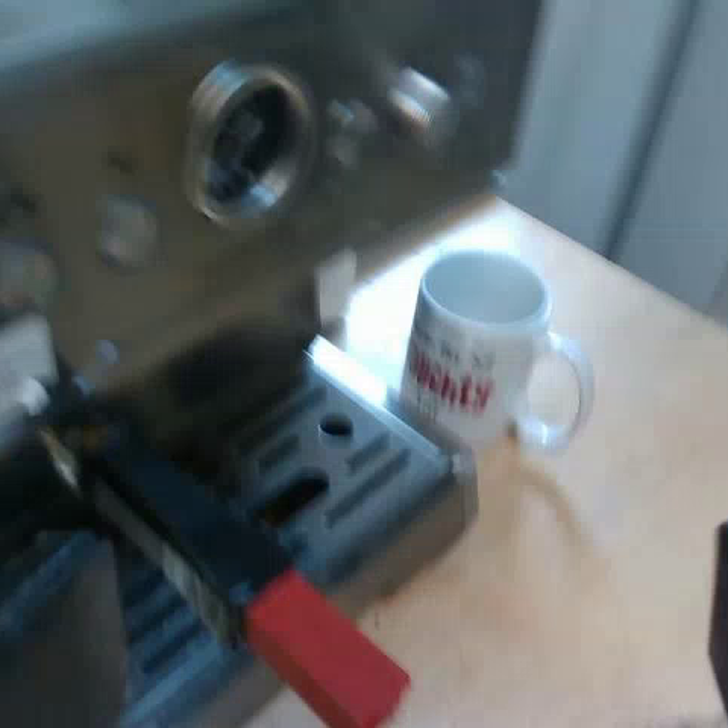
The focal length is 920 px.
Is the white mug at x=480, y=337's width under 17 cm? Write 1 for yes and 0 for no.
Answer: 1
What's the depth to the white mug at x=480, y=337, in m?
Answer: 0.52 m, roughly.
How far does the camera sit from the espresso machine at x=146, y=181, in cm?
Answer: Looks like 24 cm.
